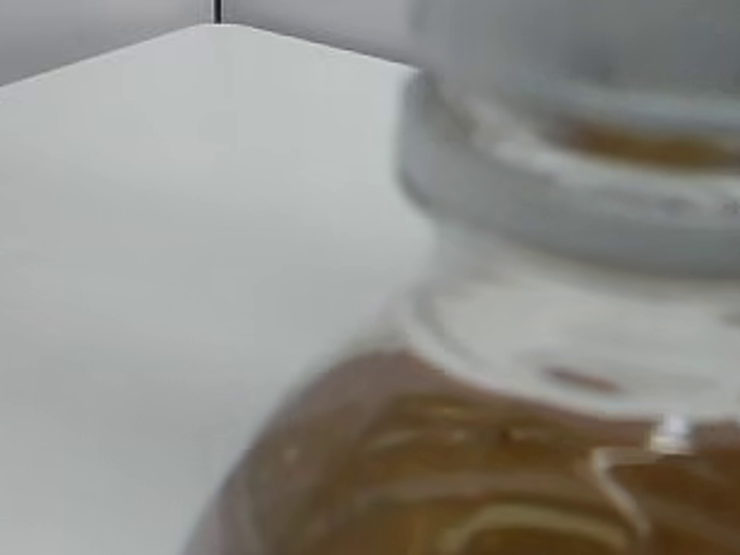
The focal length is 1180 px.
Point 260,414 sits 39 cm from the camera.
Between point 339,157 and point 37,335, the one closer to the camera is point 37,335.
The camera is separated from point 54,503 by 35 cm.
For point 349,191 versus point 289,8, closer to the camera is point 349,191.
From the look of it, point 500,236 is 51 cm from the camera.
Point 260,414 lies at a distance from point 349,191 of about 18 cm.
The distance separating point 54,503 and point 37,335 is roughly 9 cm.
